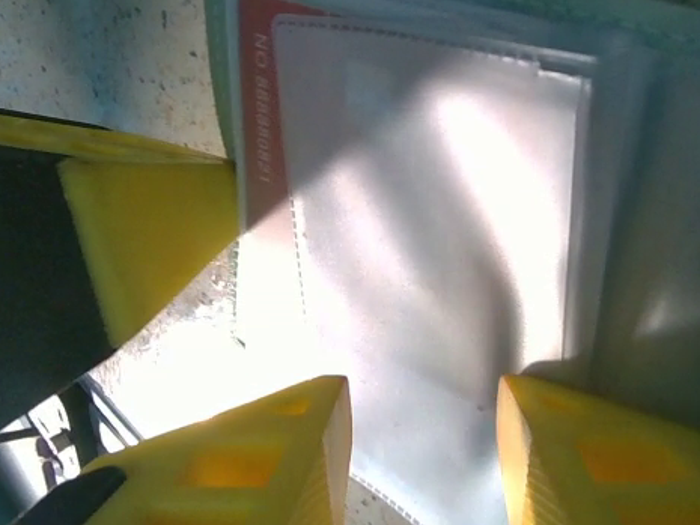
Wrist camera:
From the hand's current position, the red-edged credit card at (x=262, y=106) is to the left.
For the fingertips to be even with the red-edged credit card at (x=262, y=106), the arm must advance 3.9 cm.
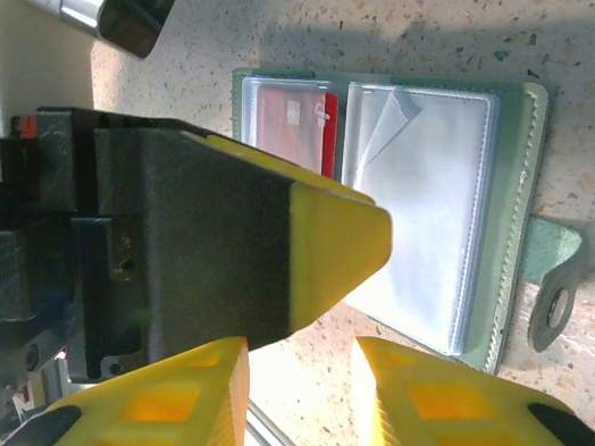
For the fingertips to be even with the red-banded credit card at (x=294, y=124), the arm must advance 13.2 cm.
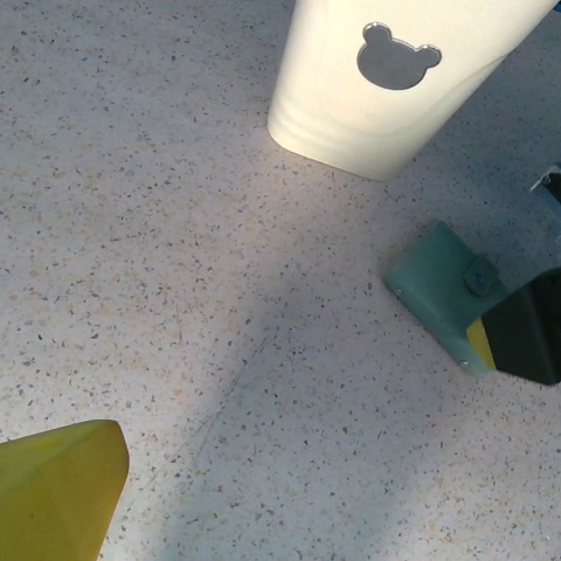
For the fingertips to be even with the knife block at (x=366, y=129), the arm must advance 26.4 cm.
